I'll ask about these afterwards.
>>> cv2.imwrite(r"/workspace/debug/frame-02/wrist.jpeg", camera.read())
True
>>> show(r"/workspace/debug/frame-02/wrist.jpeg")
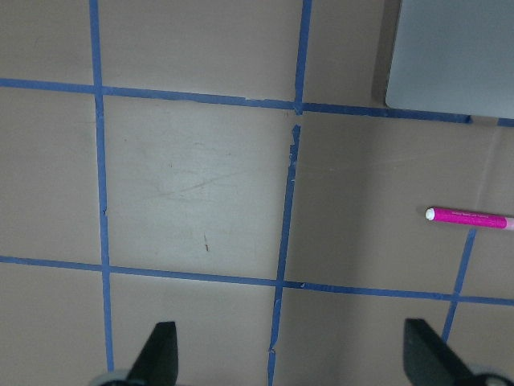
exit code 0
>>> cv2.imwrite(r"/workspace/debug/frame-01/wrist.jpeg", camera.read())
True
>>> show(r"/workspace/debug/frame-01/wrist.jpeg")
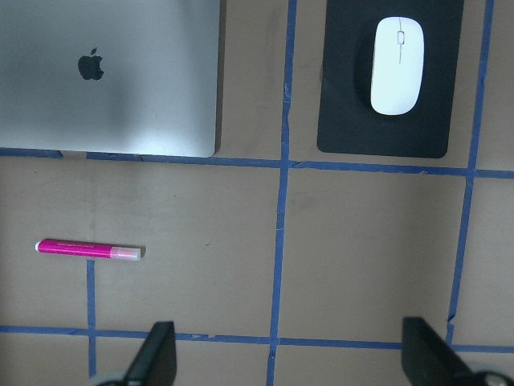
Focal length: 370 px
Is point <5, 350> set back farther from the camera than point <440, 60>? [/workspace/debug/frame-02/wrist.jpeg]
Yes.

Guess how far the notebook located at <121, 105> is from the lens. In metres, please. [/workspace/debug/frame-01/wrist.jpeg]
0.457

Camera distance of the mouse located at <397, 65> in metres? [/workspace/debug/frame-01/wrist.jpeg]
0.437

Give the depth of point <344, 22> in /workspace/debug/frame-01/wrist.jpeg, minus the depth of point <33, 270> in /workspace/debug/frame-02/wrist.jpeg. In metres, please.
-0.074

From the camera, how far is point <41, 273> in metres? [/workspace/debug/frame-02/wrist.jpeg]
0.525

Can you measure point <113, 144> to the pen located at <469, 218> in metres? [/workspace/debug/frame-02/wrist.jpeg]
0.455

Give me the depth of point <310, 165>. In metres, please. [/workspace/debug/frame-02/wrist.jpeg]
0.464

